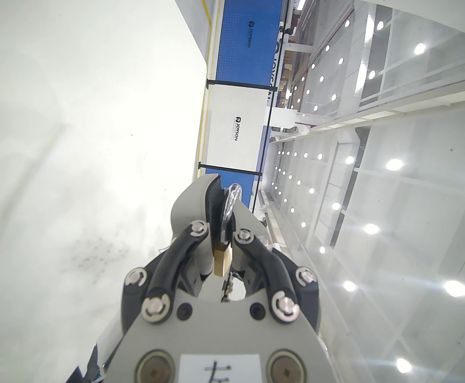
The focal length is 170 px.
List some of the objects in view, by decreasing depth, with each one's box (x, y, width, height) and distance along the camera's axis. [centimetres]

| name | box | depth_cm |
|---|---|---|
| blue barrier panel | [206, 169, 48, 39] | 299.9 |
| white barrier panel | [206, 85, 62, 87] | 264.7 |
| white barrier panel | [267, 32, 22, 75] | 248.7 |
| blue barrier panel | [216, 0, 67, 86] | 225.2 |
| yellow wooden block | [214, 246, 18, 31] | 11.3 |

